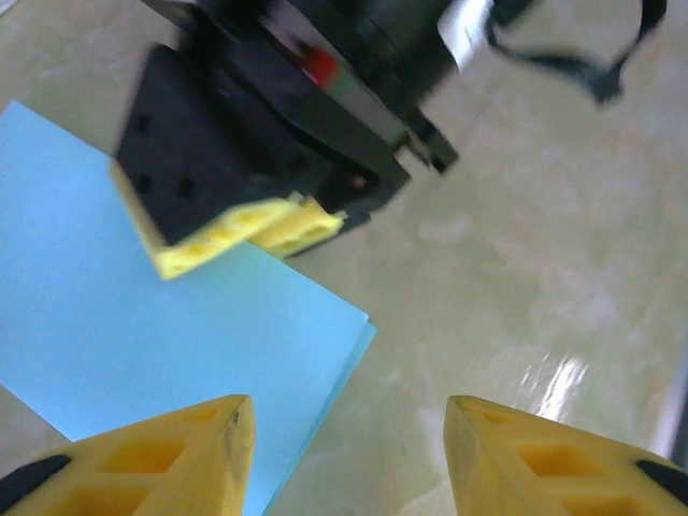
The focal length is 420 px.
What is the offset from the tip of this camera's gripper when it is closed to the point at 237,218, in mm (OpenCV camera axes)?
(-30, -40, 18)

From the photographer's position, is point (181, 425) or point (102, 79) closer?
point (181, 425)

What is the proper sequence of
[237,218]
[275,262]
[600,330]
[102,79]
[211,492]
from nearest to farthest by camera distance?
[211,492] → [237,218] → [275,262] → [600,330] → [102,79]

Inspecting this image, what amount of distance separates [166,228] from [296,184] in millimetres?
38

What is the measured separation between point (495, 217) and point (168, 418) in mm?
170

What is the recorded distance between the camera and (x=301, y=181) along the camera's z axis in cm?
11.1

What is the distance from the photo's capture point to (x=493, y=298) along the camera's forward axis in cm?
18.6

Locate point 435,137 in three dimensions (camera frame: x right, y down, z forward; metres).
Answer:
(0.029, -0.038, 0.134)

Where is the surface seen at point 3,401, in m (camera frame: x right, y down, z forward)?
(-0.133, 0.056, 0.164)

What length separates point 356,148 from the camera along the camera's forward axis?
107 mm

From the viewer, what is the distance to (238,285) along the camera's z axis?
5.71 inches

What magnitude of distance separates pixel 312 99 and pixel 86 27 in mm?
239

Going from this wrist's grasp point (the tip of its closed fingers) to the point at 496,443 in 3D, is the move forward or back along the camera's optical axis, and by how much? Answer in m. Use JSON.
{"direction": "back", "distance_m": 0.026}

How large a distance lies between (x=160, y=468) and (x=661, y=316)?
20.5 centimetres

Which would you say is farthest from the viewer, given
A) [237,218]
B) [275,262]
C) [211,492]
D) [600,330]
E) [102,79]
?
[102,79]

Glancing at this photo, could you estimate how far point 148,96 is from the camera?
4.59 inches

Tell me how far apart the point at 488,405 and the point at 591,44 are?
10.18 inches

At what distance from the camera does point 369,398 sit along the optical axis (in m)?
0.168

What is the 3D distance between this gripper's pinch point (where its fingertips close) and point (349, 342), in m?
0.039

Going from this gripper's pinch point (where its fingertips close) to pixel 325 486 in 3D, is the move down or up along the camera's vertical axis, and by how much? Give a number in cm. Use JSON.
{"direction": "down", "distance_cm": 5.5}

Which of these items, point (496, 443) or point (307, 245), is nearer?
point (496, 443)

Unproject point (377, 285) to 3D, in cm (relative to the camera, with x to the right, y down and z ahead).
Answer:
(1.5, 1.2, 18.7)

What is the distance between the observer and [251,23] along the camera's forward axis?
0.092m

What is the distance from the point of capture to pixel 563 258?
19.4 cm

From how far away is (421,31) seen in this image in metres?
0.102

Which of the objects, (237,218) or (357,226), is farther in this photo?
(357,226)

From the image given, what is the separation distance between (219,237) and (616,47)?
265 mm
